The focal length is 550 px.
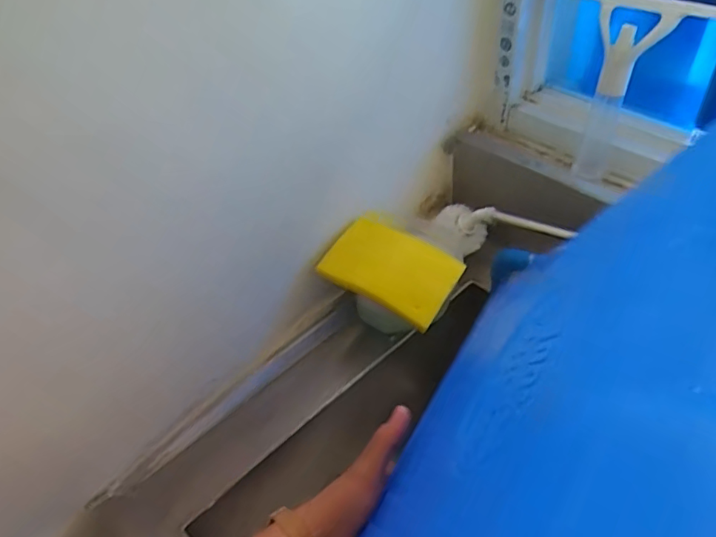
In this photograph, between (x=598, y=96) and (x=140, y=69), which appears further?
(x=598, y=96)

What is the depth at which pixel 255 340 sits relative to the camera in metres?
0.651

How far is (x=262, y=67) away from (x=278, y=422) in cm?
39.6

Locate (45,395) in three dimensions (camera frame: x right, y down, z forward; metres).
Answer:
(-0.262, 0.107, 0.480)

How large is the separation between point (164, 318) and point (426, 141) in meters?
0.436

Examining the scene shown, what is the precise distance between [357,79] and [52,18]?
1.415 feet

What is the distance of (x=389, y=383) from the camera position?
2.307ft

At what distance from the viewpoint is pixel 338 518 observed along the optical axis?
0.429 meters

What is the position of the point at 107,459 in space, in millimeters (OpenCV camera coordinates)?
(-251, 192, 569)

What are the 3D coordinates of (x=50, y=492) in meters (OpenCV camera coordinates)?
(-0.290, 0.212, 0.538)

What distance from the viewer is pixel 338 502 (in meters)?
0.429

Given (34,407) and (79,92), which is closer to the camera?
(79,92)

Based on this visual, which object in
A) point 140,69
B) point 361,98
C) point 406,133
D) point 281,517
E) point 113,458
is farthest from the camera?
point 406,133

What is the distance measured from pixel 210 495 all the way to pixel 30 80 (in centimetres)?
46.2

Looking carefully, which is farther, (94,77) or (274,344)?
(274,344)

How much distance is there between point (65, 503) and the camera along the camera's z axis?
55.3 centimetres

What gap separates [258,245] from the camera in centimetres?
57.6

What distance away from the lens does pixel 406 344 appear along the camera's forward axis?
0.702 m

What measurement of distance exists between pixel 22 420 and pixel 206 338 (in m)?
0.174

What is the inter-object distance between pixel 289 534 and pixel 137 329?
0.739 feet

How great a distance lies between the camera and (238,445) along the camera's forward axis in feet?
2.091

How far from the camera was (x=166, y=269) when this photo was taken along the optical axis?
489mm

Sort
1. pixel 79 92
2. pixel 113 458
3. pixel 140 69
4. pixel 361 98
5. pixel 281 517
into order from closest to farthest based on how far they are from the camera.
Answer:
pixel 79 92
pixel 140 69
pixel 281 517
pixel 113 458
pixel 361 98
